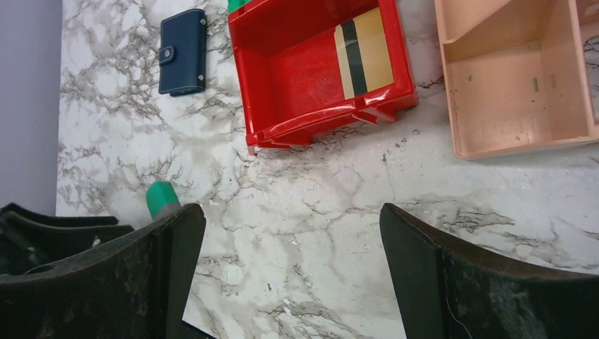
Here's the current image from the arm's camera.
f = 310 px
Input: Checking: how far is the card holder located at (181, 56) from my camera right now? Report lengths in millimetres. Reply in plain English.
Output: Looking through the camera, the card holder located at (181, 56) is about 399 mm away.
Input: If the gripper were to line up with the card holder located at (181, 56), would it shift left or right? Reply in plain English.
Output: Relative to my fingers, the card holder located at (181, 56) is on my left.
